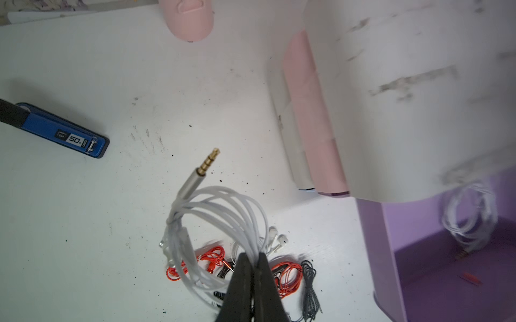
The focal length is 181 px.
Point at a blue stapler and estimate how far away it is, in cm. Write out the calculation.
Pixel: (61, 133)
Edges: (47, 139), (57, 115)
Size in the image = sqrt((57 - 47)^2 + (139 - 115)^2) = 26 px
Actual size ≈ 3.9 cm
Distance from the camera = focal length * actual size / size in the image = 181 * 3.9 / 26 = 27.1 cm
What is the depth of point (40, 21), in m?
0.33
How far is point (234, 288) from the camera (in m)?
0.07
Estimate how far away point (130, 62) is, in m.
0.34
